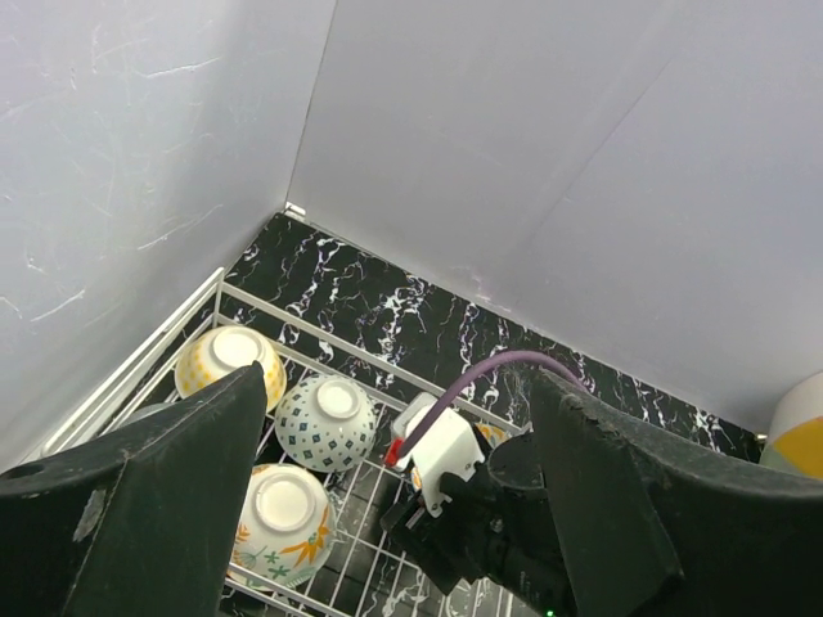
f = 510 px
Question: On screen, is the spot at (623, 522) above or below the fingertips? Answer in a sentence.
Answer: In the frame, the spot at (623, 522) is below the fingertips.

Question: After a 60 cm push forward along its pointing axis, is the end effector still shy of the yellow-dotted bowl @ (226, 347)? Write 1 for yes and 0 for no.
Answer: 0

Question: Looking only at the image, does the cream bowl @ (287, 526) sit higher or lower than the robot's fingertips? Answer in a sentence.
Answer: The cream bowl @ (287, 526) is lower in the image.

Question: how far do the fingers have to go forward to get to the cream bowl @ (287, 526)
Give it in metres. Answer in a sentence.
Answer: To be level with the cream bowl @ (287, 526), the gripper must still advance 0.056 m.

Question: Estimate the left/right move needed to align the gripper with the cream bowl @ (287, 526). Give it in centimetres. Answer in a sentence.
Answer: Lining my fingers up with the cream bowl @ (287, 526) takes a sideways move of 9.8 cm to the left.

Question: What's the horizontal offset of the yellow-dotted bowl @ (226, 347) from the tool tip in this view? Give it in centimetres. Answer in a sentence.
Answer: The left/right gap between the gripper fingers and the yellow-dotted bowl @ (226, 347) measures 18.5 cm to the left.

